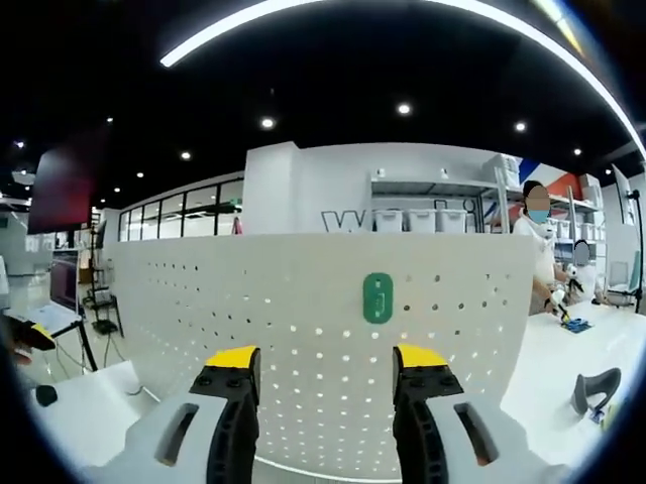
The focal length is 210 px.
**Question:** Provide the 3D position vector of the green hook in the camera's frame, axes x forward, y right, z down, in cm.
**Answer:** (17.4, 4.5, 4.1)

